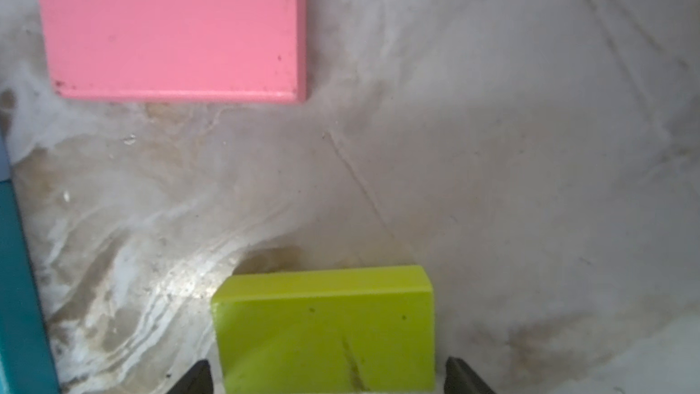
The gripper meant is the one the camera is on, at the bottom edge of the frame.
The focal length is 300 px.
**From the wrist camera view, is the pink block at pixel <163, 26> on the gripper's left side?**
Yes

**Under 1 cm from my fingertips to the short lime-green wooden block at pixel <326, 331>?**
No

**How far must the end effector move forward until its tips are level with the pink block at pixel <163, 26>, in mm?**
18

